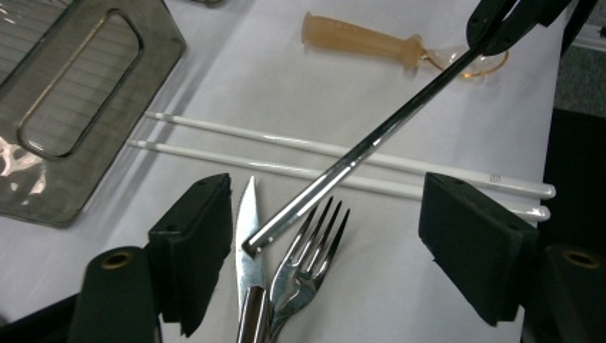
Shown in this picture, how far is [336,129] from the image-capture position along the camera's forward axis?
0.19 meters

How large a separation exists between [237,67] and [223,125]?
0.151 feet

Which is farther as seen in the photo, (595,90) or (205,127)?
(595,90)

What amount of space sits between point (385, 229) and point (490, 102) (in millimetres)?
107

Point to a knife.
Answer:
[246, 236]

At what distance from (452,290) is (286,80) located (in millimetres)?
159

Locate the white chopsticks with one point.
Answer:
(342,150)

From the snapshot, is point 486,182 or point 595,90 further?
point 595,90

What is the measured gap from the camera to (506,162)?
0.582 ft

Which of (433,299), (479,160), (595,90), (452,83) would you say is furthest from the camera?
(595,90)

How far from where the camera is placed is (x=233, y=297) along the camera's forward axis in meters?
0.16

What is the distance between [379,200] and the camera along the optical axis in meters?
0.18

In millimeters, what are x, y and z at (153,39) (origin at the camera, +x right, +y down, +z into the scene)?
(-93, -83, 192)

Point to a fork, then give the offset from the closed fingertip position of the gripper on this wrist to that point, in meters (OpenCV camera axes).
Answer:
(310,250), offset (-0.005, 0.035, 0.053)

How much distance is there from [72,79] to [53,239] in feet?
0.32

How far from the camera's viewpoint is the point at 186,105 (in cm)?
20.9

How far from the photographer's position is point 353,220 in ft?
0.57

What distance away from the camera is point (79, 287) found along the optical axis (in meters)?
0.17

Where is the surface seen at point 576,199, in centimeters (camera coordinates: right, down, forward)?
(18.1, 1.8, 20.3)

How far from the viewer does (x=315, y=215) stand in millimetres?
175
